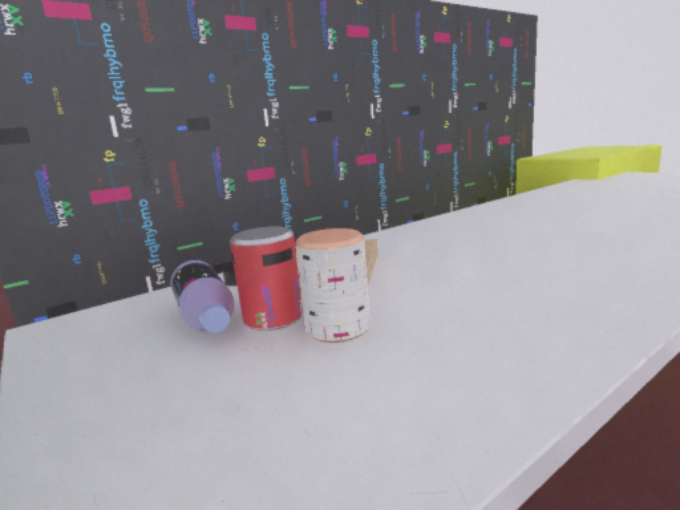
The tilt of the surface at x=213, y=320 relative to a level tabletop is 90°.
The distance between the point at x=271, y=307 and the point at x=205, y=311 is 2.9 in.
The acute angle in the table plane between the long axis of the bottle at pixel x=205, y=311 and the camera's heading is 25°.
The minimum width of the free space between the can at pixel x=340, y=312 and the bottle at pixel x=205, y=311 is 3.2 in.
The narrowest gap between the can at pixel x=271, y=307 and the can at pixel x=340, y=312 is 0.7 in.
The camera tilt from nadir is 74°.
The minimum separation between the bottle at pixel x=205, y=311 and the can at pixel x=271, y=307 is 0.3 in.
